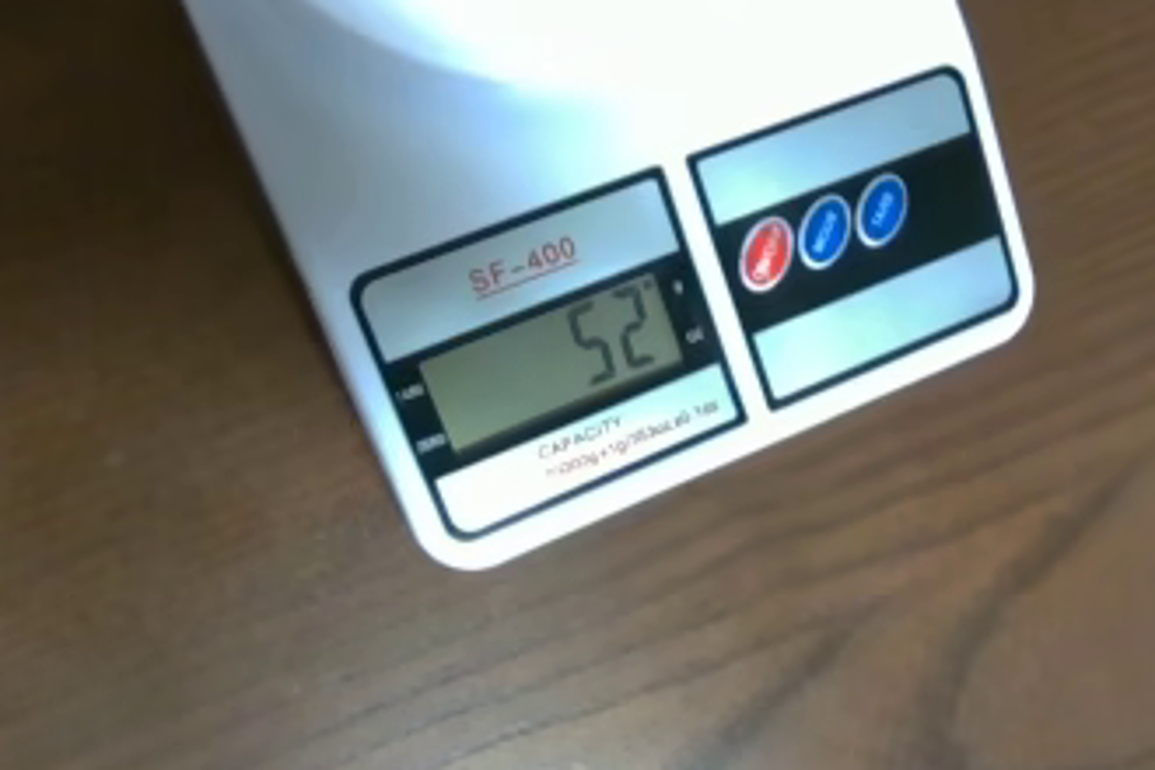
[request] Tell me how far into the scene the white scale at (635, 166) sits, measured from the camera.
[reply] The depth is 22.7 centimetres.
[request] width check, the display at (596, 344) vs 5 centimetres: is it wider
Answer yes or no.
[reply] no
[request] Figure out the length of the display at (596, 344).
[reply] around 5.1 centimetres
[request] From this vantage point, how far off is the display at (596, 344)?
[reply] That's 23.0 centimetres.
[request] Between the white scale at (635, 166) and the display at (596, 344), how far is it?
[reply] Around 3.6 centimetres, point to point.
